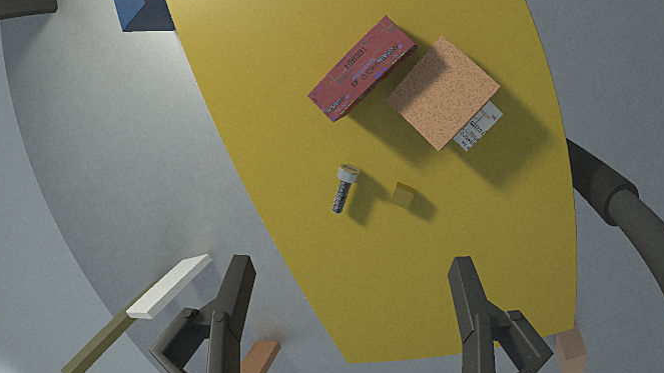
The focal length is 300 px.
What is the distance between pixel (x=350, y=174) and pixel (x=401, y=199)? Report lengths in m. Roughly 0.095 m
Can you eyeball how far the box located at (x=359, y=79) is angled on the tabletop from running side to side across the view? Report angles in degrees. Roughly 47 deg
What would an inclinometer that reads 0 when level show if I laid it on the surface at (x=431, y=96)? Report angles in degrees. Roughly 14 deg
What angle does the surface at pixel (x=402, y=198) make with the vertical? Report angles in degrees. Roughly 90 deg
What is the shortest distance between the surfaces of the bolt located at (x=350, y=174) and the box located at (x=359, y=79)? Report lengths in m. Roughly 0.082 m
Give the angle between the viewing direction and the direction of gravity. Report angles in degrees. Roughly 29 deg
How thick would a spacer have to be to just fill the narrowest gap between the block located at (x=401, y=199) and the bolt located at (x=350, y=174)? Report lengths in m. Roughly 0.063 m
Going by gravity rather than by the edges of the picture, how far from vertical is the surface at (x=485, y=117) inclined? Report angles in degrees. Roughly 90 deg
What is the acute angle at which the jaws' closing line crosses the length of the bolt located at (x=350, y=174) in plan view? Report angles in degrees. Roughly 73 deg
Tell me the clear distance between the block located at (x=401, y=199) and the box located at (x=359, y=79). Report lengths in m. Roughly 0.142 m
